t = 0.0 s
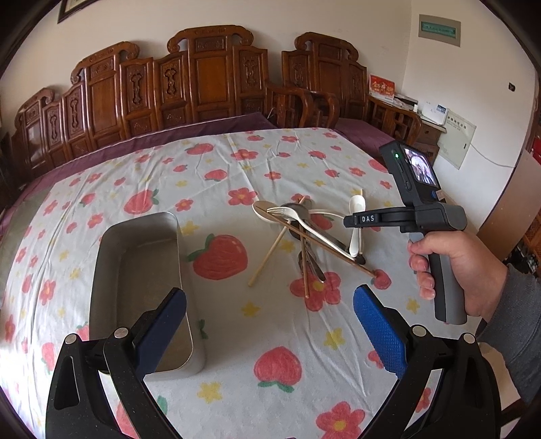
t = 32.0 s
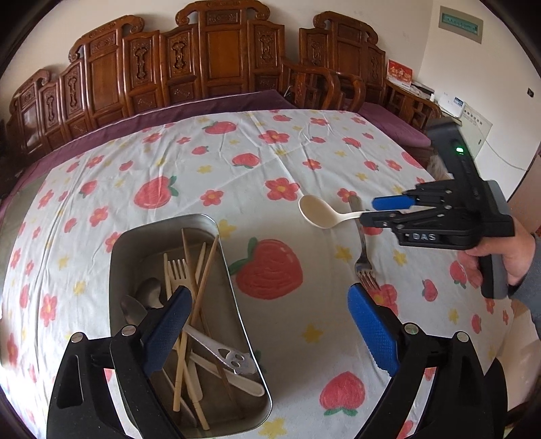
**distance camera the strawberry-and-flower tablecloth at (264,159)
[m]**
It's 0.372m away.

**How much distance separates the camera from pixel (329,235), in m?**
0.272m or so.

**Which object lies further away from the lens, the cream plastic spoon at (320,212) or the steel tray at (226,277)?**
The cream plastic spoon, it's more distant.

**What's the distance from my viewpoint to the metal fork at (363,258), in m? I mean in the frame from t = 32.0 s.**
It's about 0.252m away.

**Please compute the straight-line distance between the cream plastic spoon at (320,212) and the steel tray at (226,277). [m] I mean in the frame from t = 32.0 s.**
0.149m or so.

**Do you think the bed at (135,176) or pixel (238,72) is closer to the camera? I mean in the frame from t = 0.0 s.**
the bed at (135,176)

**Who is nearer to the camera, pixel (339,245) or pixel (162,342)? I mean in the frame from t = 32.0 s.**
I'd say pixel (162,342).

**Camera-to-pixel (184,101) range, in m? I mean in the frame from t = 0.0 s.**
0.970m, roughly.

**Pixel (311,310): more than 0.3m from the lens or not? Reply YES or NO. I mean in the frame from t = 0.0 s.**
NO

